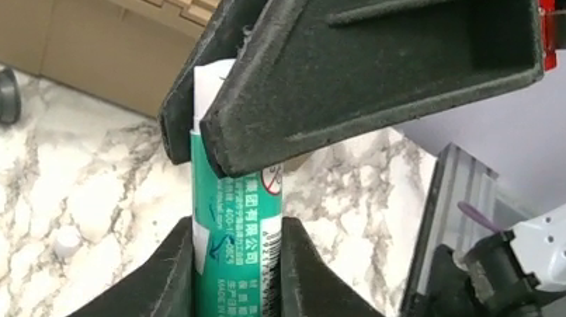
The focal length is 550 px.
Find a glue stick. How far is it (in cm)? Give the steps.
Location: (236, 209)
Edges: (193, 236), (280, 234)
Span in pixels = sqrt((280 - 193)^2 + (236 - 234)^2) = 87 px
True span: about 1.8 cm
Distance from the camera = focal length * true span / span in pixels = 550 * 1.8 / 87 = 11.4 cm
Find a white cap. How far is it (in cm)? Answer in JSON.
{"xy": [211, 76], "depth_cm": 11.3}
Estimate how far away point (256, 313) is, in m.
0.084
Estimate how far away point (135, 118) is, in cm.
61.4
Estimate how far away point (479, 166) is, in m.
0.848
